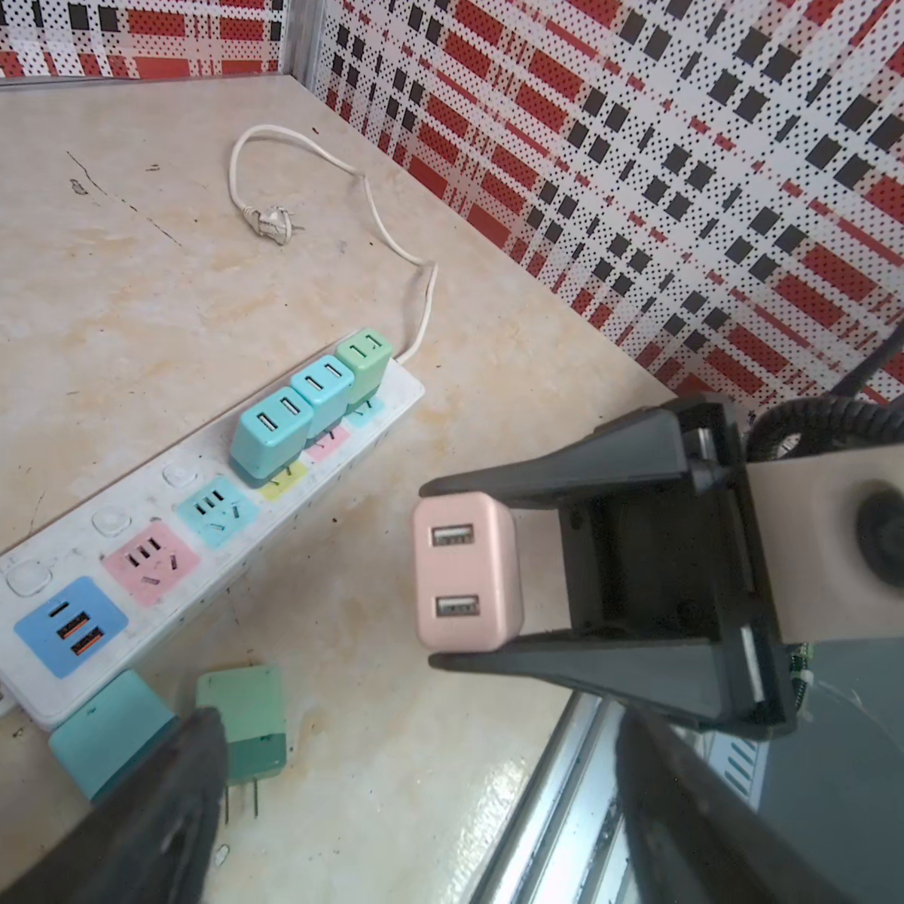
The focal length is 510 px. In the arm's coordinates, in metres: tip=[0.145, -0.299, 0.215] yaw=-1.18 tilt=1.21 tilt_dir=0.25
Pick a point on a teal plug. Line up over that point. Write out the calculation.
Teal plug: at (115, 731)
Going straight down, the gripper lands at: (277, 845)
Offset right in the picture ~ -0.079 m
Offset up in the picture ~ 0.034 m
Picture right, in the arm's axes = (cos(yaw), sin(yaw)) = (cos(-1.18), sin(-1.18)) = (0.381, -0.925)
Picture up, in the arm's axes = (-sin(yaw), cos(yaw)) = (0.925, 0.381)
Move = offset right * picture right + offset up * picture up = -0.079 * (0.381, -0.925) + 0.034 * (0.925, 0.381) = (0.001, 0.086) m
New position = tip + move = (0.145, -0.299) + (0.001, 0.086) = (0.146, -0.213) m
Length of the move = sqrt(0.001**2 + 0.086**2) = 0.086 m
Lined up before moving (within 0.02 m)? 0.086 >= 0.02, so no
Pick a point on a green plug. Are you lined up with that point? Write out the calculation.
Green plug: at (245, 724)
Going straight down, the gripper lands at: (277, 845)
Offset right in the picture ~ -0.025 m
Offset up in the picture ~ 0.041 m
Picture right, in the arm's axes = (cos(yaw), sin(yaw)) = (cos(-1.18), sin(-1.18)) = (0.381, -0.925)
Picture up, in the arm's axes = (-sin(yaw), cos(yaw)) = (0.925, 0.381)
Move = offset right * picture right + offset up * picture up = -0.025 * (0.381, -0.925) + 0.041 * (0.925, 0.381) = (0.028, 0.039) m
New position = tip + move = (0.145, -0.299) + (0.028, 0.039) = (0.173, -0.260) m
Length of the move = sqrt(0.028**2 + 0.039**2) = 0.048 m
Lined up (within 0.02 m)? 0.048 >= 0.02, so no
